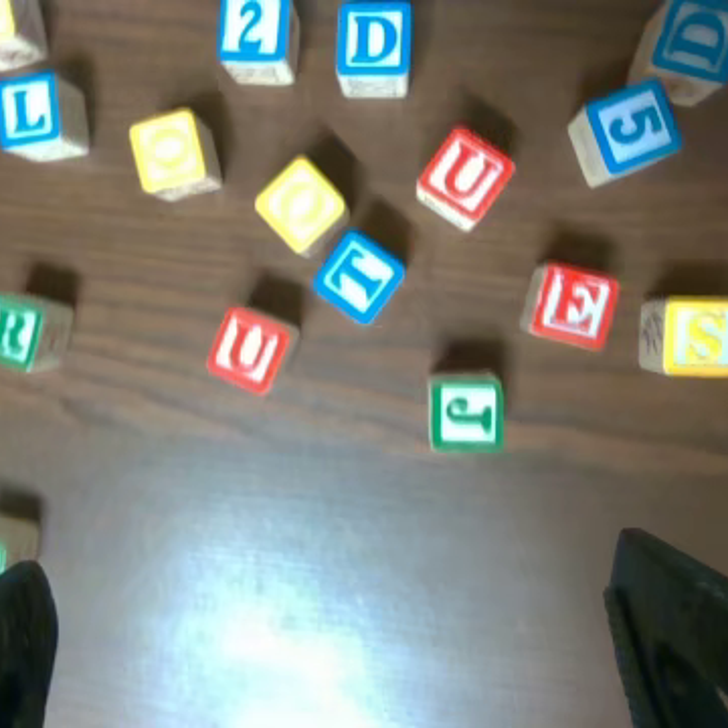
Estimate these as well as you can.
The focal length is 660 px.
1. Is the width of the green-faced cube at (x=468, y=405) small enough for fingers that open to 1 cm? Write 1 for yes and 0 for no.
0
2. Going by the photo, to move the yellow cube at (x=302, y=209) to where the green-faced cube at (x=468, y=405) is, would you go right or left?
right
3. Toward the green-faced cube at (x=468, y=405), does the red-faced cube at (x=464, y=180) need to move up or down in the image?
down
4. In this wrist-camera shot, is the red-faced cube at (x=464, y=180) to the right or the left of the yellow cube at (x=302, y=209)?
right
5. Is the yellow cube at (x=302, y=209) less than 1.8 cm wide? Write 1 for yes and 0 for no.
0
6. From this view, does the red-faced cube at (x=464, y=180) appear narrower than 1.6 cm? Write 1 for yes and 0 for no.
0
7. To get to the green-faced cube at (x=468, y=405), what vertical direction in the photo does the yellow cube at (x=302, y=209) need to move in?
down
